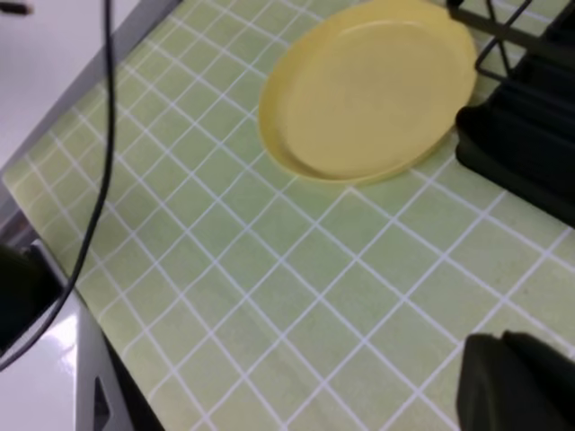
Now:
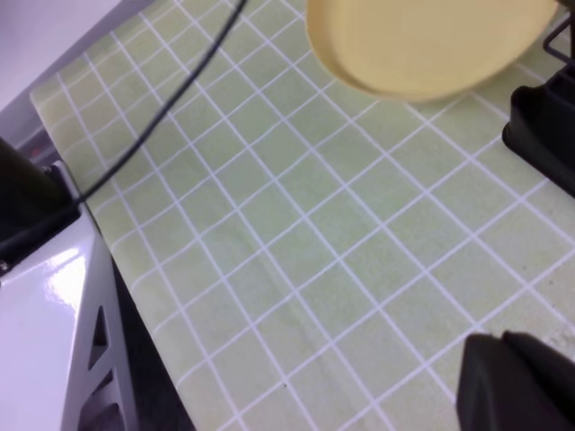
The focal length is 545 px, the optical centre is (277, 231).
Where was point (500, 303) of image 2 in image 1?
[480, 320]
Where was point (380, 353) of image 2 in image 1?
[372, 386]
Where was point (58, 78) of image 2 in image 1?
[27, 159]
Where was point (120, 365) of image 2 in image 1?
[125, 429]
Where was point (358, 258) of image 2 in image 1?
[338, 294]
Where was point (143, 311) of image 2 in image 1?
[136, 378]
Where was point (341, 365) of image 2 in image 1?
[337, 405]
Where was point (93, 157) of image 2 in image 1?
[70, 231]
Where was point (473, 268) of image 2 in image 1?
[449, 288]
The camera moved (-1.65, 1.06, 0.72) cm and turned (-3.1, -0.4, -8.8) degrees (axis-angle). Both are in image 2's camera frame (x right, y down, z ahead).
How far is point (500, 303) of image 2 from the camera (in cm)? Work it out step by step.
In image 1: (480, 320)
Lens distortion: small
With the camera's turn undone = (480, 320) rotated by (3.1, 0.4, 8.8) degrees = (469, 320)
Shift in x = 469 - 500 = -31 px
Pixels from centre = 469 - 277 = 192 px
Depth = (focal length * move right - pixels from centre * move ahead) / shift = (545 * (-1.65) - 192 * 0.72) / (-31) = (-899.25 - 138.24) / (-31) = -1037.49 / (-31) = 33.5 cm
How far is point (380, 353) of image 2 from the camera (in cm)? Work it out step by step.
In image 1: (372, 386)
Lens distortion: small
With the camera's turn undone = (372, 386) rotated by (3.1, 0.4, 8.8) degrees = (352, 368)
Shift in x = 352 - 380 = -28 px
Pixels from centre = 352 - 277 = 75 px
Depth = (focal length * move right - pixels from centre * move ahead) / shift = (545 * (-1.65) - 75 * 0.72) / (-28) = (-899.25 - 54) / (-28) = -953.25 / (-28) = 34.0 cm
